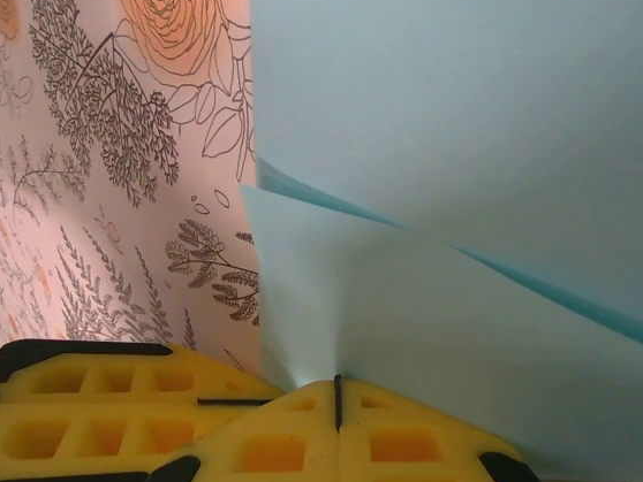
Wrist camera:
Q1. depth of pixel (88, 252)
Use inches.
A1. I'd say 7.1 in.

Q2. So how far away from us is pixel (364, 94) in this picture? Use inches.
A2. 2.6 in or so.

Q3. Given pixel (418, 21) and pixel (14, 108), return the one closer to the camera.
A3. Pixel (418, 21) is nearer the lens.

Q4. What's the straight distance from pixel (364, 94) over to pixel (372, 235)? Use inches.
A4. It's about 0.9 in.

